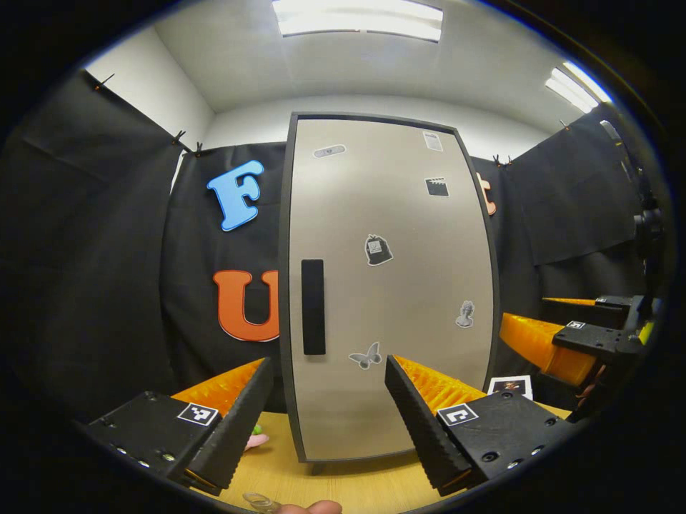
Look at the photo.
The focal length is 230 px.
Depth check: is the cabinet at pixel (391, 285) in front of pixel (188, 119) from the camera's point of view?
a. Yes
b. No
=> a
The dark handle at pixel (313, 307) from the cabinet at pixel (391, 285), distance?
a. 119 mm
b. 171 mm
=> a
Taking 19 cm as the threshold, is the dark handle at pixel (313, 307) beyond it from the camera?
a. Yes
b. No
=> a
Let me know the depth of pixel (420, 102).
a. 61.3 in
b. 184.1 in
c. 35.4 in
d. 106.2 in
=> a
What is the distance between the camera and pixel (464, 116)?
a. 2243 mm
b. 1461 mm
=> b
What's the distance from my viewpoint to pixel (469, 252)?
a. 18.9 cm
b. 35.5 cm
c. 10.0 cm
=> b
